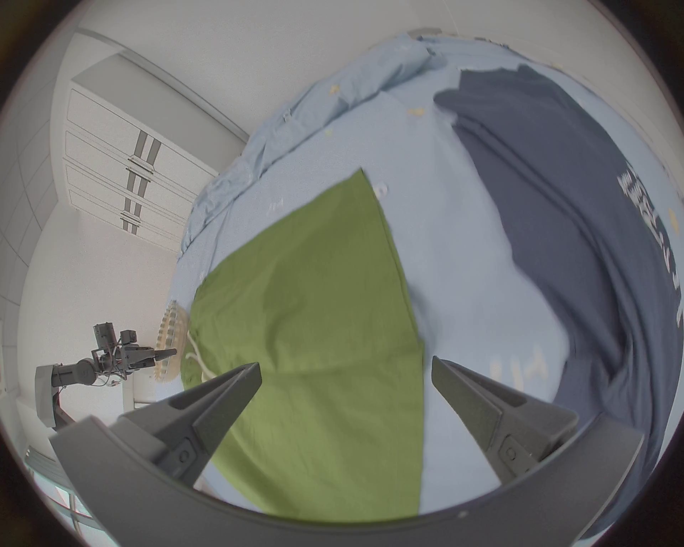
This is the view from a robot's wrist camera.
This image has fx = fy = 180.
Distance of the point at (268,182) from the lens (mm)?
457 millimetres.

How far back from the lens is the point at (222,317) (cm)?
25.5 centimetres.

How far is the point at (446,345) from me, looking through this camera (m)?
0.133 metres.

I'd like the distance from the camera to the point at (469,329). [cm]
12.7 centimetres.

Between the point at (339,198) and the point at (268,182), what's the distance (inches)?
12.6 inches.

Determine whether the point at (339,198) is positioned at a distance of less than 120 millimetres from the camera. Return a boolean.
False

